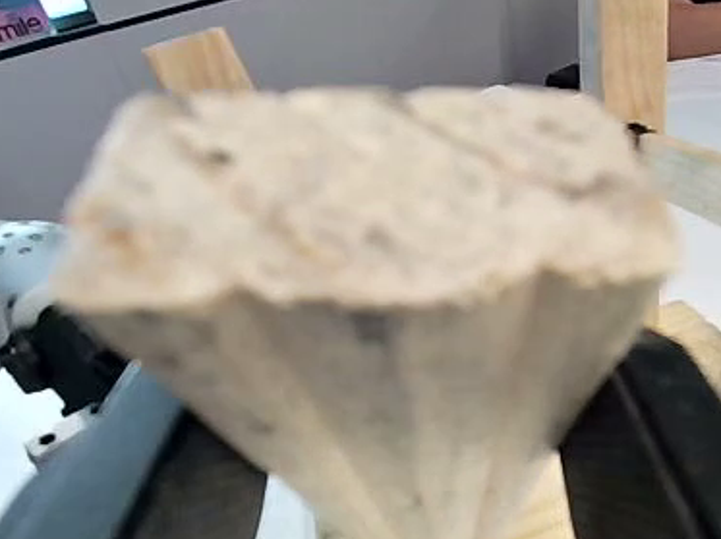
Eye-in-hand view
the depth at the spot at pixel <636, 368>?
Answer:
6.6 cm
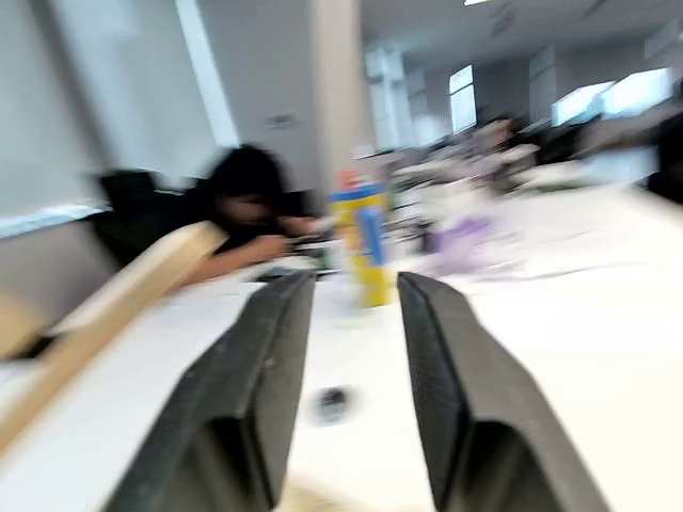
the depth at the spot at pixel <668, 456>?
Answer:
24.0 cm
